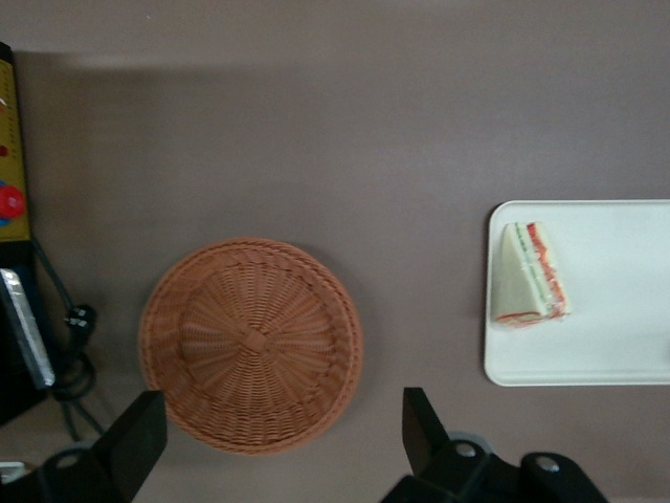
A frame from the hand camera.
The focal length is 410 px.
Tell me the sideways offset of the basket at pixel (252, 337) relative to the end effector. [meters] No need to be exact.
0.11 left
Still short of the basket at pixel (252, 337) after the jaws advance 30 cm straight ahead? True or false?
True.
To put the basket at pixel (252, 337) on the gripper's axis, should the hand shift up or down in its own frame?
down
